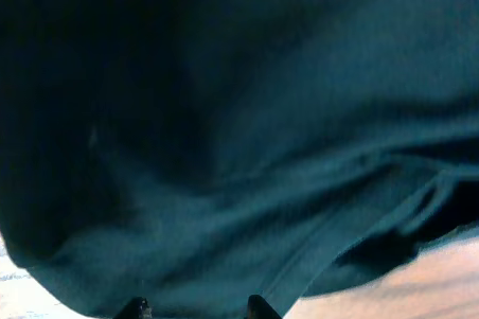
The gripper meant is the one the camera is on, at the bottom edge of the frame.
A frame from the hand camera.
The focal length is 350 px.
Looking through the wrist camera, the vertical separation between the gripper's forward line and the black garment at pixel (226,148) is 0.035 m up.
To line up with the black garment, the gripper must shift right.
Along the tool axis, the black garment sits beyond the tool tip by 0.036 m.
